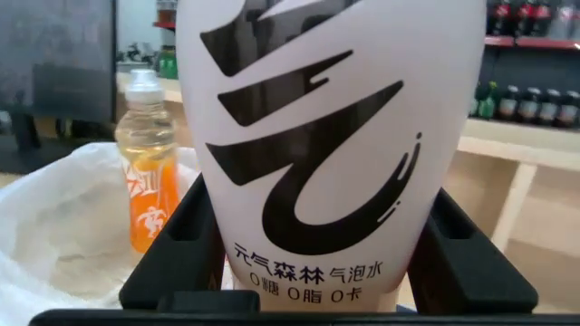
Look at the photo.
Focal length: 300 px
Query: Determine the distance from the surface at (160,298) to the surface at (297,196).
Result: That's roughly 1.4 inches.
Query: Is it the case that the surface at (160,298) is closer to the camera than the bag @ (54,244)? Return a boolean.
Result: True
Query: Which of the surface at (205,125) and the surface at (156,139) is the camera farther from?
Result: the surface at (156,139)
